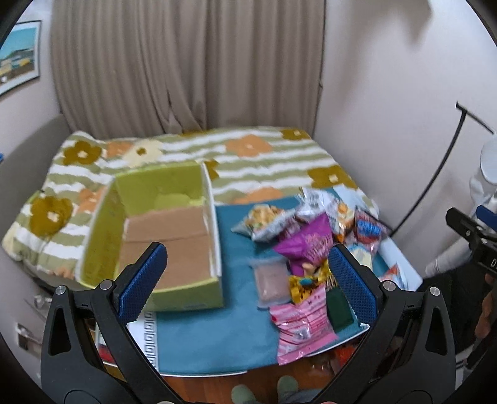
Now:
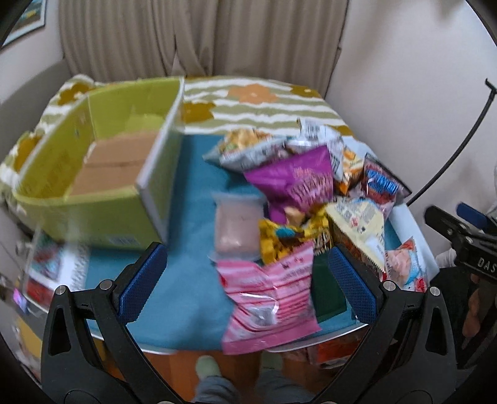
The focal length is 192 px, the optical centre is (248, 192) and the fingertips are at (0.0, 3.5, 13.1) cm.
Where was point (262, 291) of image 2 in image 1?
[298, 319]
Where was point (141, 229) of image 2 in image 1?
[212, 298]
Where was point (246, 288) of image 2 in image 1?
[289, 319]
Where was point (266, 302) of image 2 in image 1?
[302, 325]
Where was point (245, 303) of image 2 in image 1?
[290, 329]
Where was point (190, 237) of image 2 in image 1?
[238, 294]
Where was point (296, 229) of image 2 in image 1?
[312, 278]
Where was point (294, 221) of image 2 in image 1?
[310, 272]
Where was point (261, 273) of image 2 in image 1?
[296, 309]
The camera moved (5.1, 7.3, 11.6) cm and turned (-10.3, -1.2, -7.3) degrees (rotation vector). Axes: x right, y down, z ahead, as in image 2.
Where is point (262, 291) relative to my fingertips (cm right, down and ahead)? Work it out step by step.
Match in image 1: (298, 319)
Lens distortion: too large to triangulate
Depth by eye ≈ 18.8 cm
Right of the camera ≈ 1.5 cm
Down from the camera ≈ 10.8 cm
From the fingertips = (right, down, depth) − fingertips = (1.5, 10.8, 18.8) − (0.0, 3.5, 13.1) = (1.5, 7.3, 5.7) cm
Would the fingertips close on that exact spot? no
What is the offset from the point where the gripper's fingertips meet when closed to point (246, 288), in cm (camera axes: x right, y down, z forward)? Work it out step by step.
Match in image 1: (289, 319)
Lens distortion: too large to triangulate
Depth by eye ≈ 18.6 cm
Right of the camera ≈ -0.2 cm
Down from the camera ≈ 10.3 cm
From the fingertips = (right, down, depth) − fingertips = (-0.2, 10.3, 18.6) − (0.0, 3.5, 13.1) = (-0.2, 6.8, 5.5) cm
Would the fingertips close on that exact spot? no
